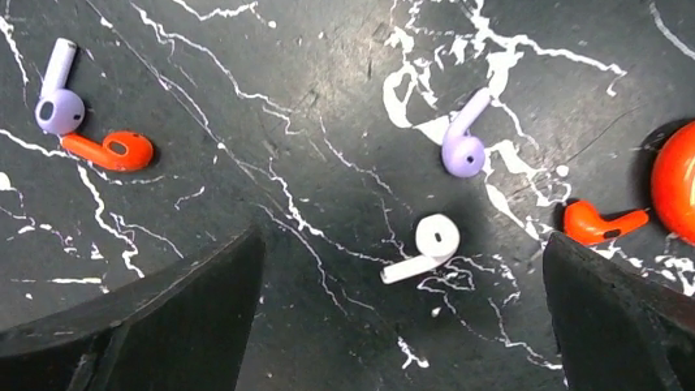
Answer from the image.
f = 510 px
**Question:** Is the purple-and-white earbud seen at [463, 150] on the left or right of the gripper as seen in the photo? Tell me briefly.
**Answer:** Looks like right.

**Question:** Measured only along the gripper's pointing direction, how far away from the fingertips is the purple-and-white earbud seen at [463, 150] (centimetres)? Tell me briefly.
**Answer:** 4.0 centimeters ahead.

**Question:** Work out how far left or right the red earbud seen at [586, 227] is from the claw. [centimetres] Tell me briefly.
**Answer:** Maybe 6.6 centimeters right.

**Question:** What depth would a depth sensor at the camera report for the red earbud seen at [586, 227] (centimetres)? Tell me briefly.
**Answer:** Maybe 18.4 centimeters.

